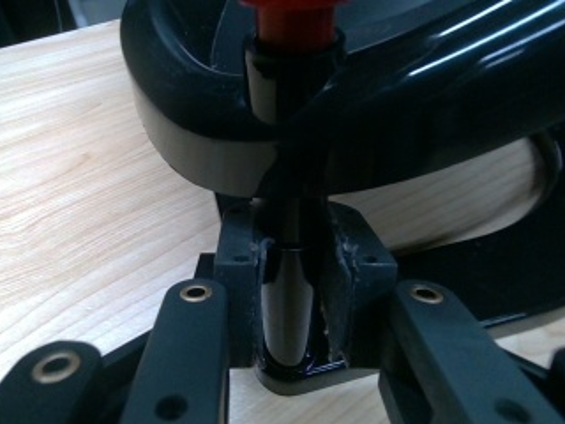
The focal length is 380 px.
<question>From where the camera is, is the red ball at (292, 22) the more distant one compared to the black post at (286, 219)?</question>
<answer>Nope</answer>
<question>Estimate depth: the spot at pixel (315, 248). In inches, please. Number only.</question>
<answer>3.6</answer>
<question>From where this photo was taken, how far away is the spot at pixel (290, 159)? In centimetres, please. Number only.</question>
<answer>6.7</answer>
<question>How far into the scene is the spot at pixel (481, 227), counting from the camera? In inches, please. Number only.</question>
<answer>7.7</answer>
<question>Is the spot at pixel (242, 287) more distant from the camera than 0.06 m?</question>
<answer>Yep</answer>
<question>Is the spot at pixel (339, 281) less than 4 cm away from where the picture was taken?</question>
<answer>Nope</answer>
